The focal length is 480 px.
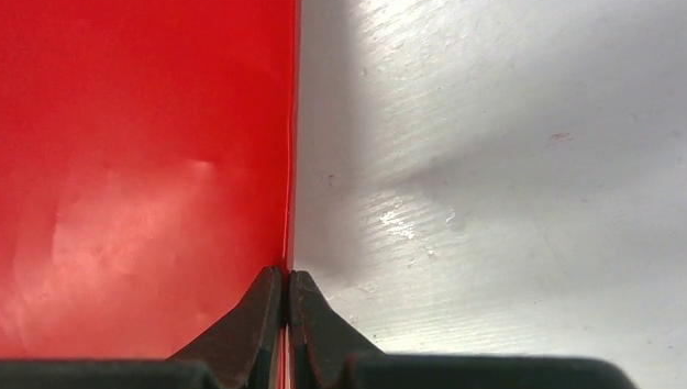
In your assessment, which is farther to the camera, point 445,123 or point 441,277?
point 441,277

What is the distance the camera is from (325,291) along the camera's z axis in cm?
20.1

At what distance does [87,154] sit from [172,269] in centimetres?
5.5

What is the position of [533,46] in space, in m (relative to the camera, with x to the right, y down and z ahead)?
(0.055, -0.043, 0.148)

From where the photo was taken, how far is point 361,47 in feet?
0.526

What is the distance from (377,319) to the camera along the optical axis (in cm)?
20.0

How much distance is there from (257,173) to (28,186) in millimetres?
98

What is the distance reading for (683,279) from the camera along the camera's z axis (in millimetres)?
163

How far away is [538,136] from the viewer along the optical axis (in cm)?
15.7

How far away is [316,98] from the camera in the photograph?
0.170 metres

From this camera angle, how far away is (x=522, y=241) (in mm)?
171

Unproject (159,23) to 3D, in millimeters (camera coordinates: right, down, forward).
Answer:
(-62, -58, 159)

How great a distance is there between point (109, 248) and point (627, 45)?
7.38 inches

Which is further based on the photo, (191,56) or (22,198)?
(22,198)

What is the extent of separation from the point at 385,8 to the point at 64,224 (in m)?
0.147

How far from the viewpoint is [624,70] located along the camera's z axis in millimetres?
145

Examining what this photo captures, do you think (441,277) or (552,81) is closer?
(552,81)

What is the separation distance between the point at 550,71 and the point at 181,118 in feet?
0.391

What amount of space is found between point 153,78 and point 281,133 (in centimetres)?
5.0

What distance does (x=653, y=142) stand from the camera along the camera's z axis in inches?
5.91

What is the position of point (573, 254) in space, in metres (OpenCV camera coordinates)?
(0.077, 0.021, 0.169)
